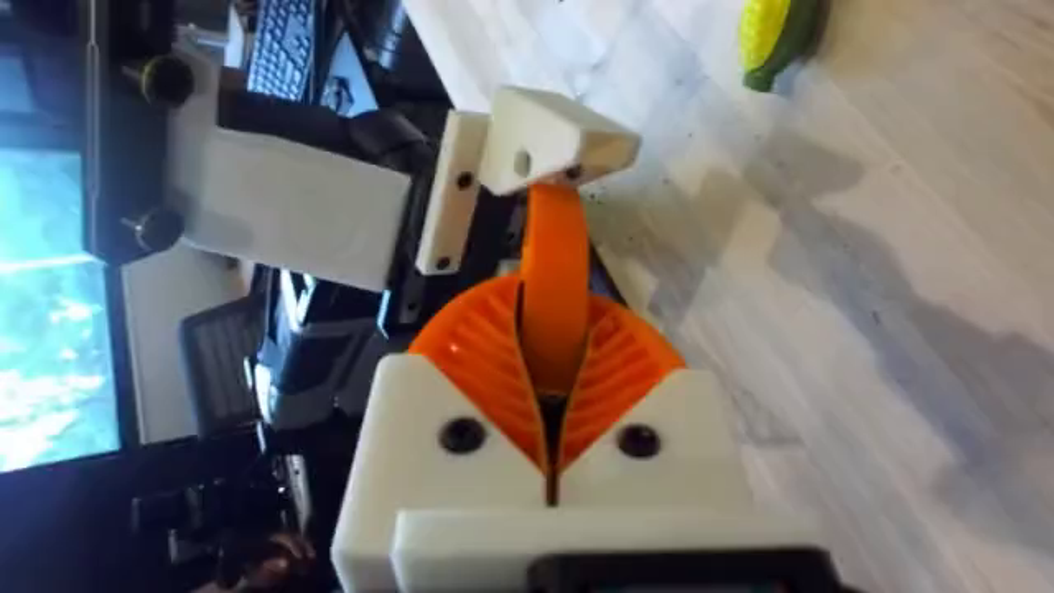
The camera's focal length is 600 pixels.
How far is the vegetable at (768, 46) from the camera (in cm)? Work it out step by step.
Real span ≈ 3.8 cm
Edge pixels: (740, 46), (812, 46)
Span in pixels = 812 − 740 = 72 px
Distance = focal length × real span ÷ span in pixels = 600 × 3.8 ÷ 72 = 31.7 cm
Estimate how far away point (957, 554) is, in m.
0.270
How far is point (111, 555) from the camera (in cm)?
145.4
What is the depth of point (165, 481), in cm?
161.2
